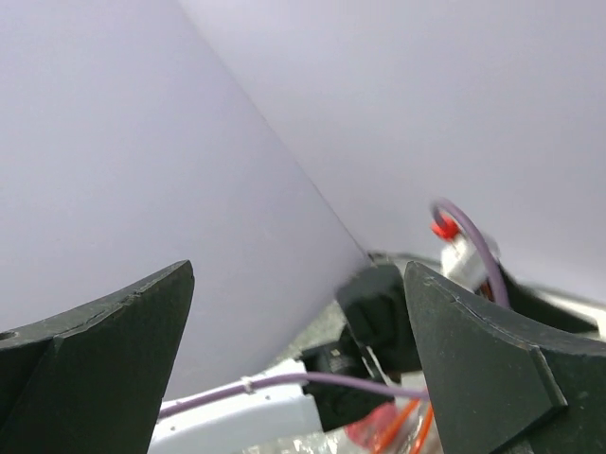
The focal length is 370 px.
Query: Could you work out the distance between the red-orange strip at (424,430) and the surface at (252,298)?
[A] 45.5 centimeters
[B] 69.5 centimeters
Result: [A] 45.5 centimeters
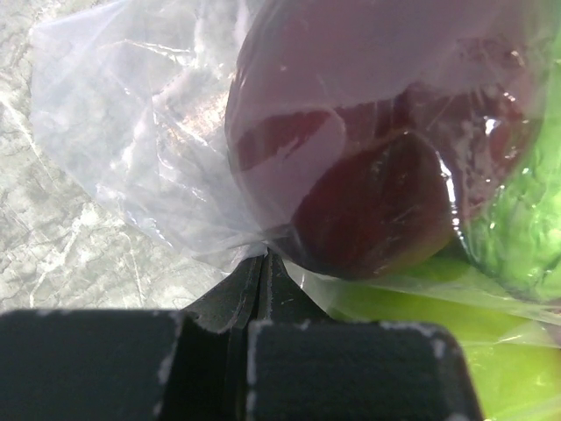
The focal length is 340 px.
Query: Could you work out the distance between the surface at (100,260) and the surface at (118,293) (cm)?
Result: 1.9 centimeters.
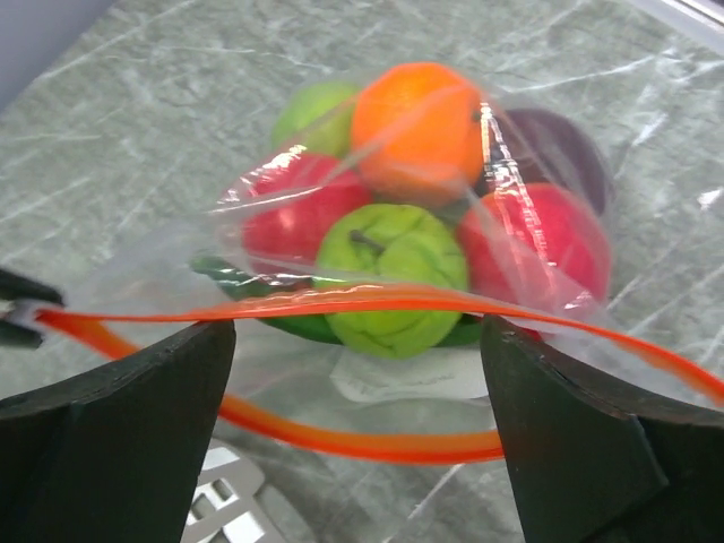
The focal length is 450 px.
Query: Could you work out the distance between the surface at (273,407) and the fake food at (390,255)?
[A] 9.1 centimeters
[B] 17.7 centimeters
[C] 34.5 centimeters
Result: [B] 17.7 centimeters
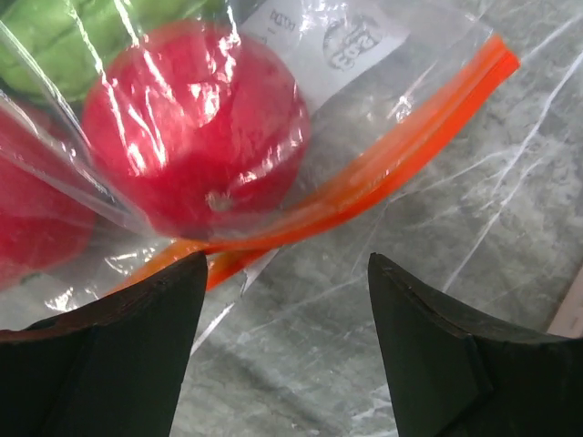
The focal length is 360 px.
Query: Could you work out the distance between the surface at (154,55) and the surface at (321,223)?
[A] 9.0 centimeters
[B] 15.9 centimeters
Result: [A] 9.0 centimeters
